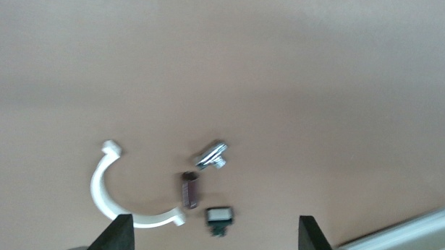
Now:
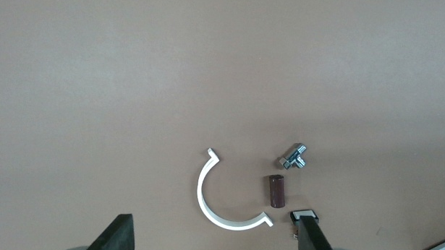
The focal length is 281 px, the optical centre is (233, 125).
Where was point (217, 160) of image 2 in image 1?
[117, 156]
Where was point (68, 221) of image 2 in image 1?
out of view
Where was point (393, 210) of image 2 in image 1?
[317, 210]
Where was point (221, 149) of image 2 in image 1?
[125, 141]
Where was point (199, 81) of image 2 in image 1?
[91, 56]
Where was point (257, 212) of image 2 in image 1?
[168, 207]
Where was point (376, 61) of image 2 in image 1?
[327, 50]
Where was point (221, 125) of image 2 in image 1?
[123, 113]
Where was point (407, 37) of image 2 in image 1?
[371, 22]
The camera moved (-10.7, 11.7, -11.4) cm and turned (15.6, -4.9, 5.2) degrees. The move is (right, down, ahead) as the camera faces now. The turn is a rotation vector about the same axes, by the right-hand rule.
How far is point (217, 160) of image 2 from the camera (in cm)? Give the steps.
Same point in image 1: (117, 156)
Lens distortion: small
With the camera's turn undone = (117, 156) rotated by (-15.6, 4.9, -5.2) degrees = (144, 246)
Disparity in y = 246 - 160 = 86 px
Pixels from centre = 246 - 125 = 121 px
Depth = (focal length · move down - pixels from centre · move ahead) / disparity = (281 · 11.7 - 121 · (-11.4)) / 86 = (3287.7 - (-1379.4)) / 86 = 4667.1 / 86 = 54.3 cm
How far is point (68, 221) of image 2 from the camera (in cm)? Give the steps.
Same point in image 1: out of view, so can't triangulate
Depth ≈ 55.5 cm
